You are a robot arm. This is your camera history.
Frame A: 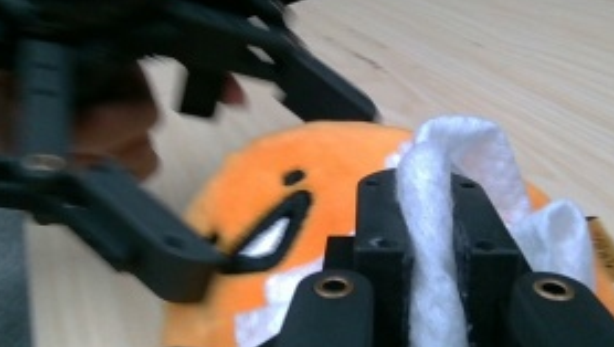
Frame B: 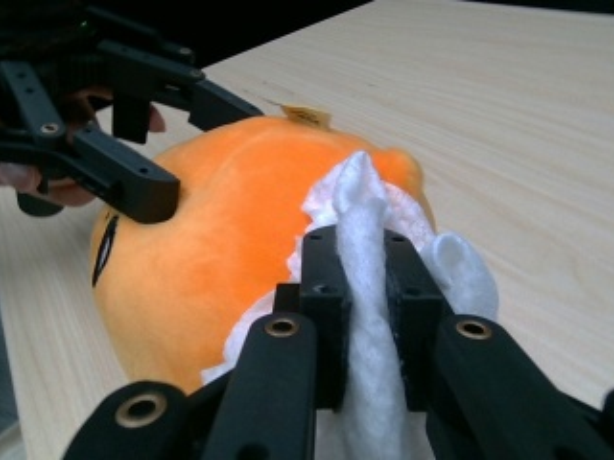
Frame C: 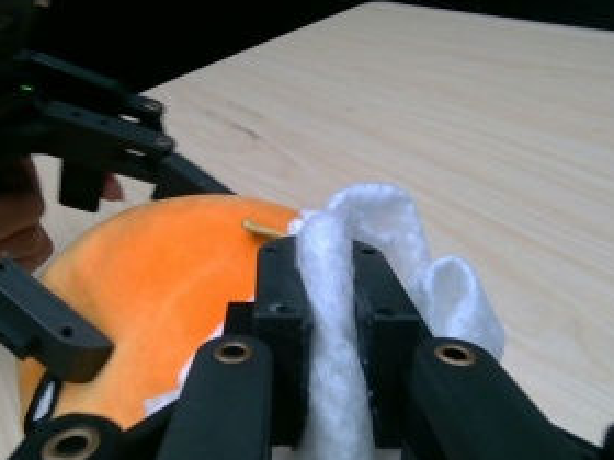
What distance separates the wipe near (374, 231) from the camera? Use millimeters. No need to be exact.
Approximately 120 millimeters.

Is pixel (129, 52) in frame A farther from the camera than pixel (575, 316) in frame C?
No.

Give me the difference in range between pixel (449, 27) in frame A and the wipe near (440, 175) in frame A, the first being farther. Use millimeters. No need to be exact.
Approximately 324 millimeters.

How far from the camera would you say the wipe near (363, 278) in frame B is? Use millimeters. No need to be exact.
Approximately 87 millimeters.

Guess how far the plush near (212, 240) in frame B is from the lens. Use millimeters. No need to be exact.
Approximately 116 millimeters.

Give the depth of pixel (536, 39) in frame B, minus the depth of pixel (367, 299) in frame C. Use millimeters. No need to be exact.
337 millimeters.

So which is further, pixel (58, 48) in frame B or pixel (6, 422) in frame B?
Pixel (6, 422) in frame B.

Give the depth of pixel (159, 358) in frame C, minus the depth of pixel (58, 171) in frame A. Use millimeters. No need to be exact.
-25 millimeters.

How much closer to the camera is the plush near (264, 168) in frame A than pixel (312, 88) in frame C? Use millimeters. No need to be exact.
330 millimeters.

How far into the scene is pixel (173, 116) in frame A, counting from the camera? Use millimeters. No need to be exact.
Approximately 381 millimeters.

